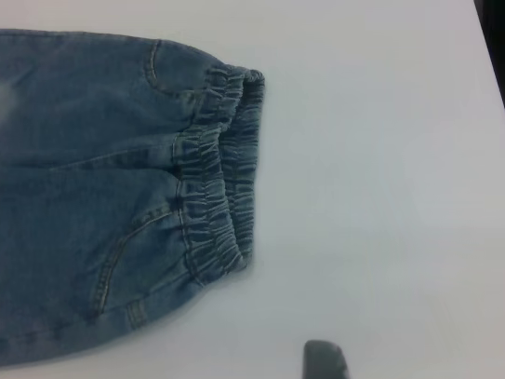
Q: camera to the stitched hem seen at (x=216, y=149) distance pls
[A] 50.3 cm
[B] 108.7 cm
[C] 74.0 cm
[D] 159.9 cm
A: A
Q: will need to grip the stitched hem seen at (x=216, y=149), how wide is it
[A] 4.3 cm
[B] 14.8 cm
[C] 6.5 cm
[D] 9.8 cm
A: C
